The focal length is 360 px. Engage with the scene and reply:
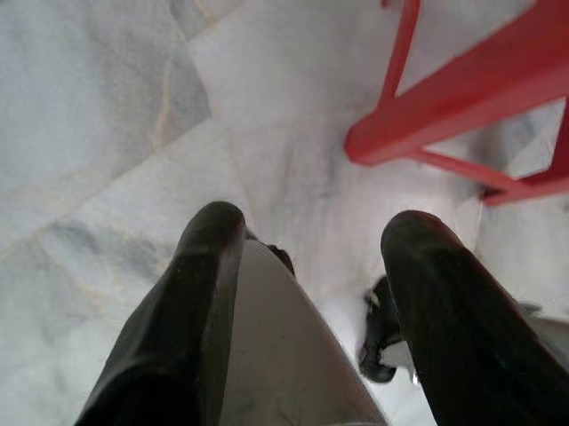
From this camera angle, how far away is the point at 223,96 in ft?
2.054

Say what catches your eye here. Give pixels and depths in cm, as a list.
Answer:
- marble floor (108, 106): 60.6 cm

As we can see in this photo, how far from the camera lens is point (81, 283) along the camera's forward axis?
60.4 cm

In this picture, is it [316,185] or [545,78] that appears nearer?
[545,78]

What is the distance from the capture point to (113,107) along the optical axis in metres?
0.607

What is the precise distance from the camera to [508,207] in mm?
705

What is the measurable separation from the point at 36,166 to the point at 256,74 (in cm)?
39.7

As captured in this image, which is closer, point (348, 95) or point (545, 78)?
point (545, 78)

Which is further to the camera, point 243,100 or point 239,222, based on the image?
point 243,100

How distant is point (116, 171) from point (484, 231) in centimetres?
68.3

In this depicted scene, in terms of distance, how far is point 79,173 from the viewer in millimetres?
601

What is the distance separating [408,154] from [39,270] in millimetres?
620

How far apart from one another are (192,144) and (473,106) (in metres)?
0.434

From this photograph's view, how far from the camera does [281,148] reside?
639 millimetres

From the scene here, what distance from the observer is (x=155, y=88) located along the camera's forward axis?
61.3 cm

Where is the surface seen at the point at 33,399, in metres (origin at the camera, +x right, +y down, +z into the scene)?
(-0.422, 0.310, 0.604)

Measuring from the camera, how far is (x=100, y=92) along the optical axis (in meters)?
0.604

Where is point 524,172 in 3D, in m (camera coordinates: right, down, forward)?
(0.467, -0.080, 0.709)
